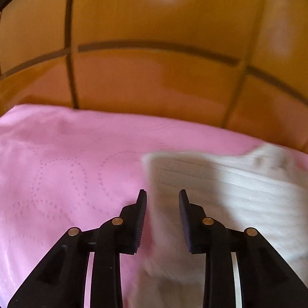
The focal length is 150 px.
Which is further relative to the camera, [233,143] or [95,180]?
[233,143]

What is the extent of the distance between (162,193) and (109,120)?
0.22 metres

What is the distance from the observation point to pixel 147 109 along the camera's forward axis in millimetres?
370

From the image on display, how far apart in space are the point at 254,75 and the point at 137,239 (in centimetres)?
40.2

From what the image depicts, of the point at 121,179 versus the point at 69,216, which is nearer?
the point at 69,216

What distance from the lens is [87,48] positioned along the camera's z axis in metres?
0.26

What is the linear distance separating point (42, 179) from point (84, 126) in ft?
0.49

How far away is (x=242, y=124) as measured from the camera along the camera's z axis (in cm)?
35.3

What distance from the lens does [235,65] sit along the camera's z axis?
10.05 inches

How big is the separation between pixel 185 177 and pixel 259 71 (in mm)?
327

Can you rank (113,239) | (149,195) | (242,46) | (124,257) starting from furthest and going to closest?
(242,46)
(149,195)
(124,257)
(113,239)

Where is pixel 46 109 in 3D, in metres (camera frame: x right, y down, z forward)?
(-0.317, -0.132, 0.324)

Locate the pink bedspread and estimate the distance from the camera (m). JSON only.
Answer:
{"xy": [57, 177], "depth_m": 0.182}

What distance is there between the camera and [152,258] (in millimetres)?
124

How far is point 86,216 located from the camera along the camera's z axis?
0.15m

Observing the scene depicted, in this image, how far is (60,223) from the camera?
0.443 feet

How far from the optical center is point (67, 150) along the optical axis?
0.23 metres

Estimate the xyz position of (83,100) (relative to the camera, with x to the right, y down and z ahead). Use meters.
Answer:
(-0.204, -0.152, 0.363)
